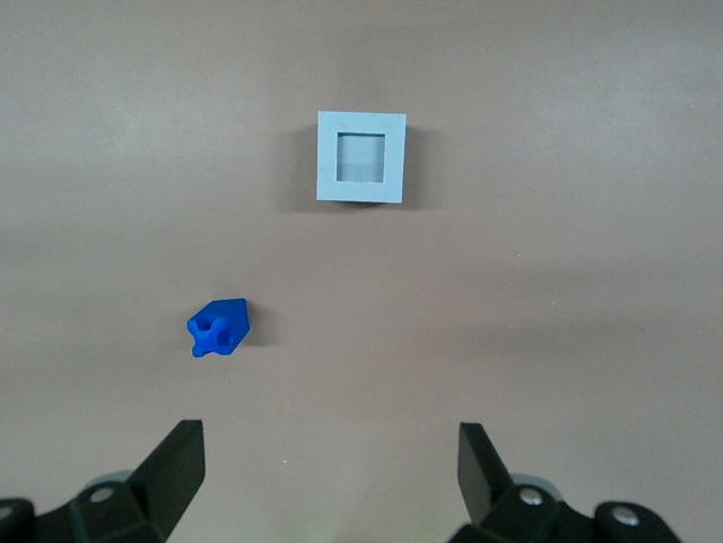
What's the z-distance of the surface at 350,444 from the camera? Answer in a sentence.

It's about 612 mm away.

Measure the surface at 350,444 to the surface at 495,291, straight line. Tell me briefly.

Somewhere around 292 mm.

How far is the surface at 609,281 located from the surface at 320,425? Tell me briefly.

Roughly 433 mm.

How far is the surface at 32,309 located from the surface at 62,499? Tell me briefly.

Roughly 289 mm.

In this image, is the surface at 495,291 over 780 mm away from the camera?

Nope.

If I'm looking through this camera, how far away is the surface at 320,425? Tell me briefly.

Roughly 606 mm.

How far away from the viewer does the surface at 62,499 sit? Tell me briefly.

630 mm or so.

